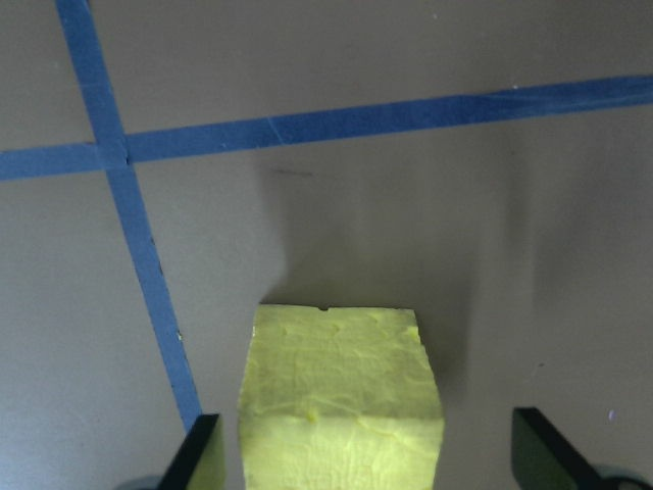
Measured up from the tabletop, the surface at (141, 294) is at 0 millimetres.
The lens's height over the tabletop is 162 millimetres.
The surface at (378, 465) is 61 millimetres above the tabletop.
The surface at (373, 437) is 61 millimetres above the tabletop.
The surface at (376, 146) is 0 millimetres above the tabletop.
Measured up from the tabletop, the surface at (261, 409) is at 58 millimetres.
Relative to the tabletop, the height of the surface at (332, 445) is 61 millimetres.
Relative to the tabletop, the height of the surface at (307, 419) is 60 millimetres.
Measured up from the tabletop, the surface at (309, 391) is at 49 millimetres.
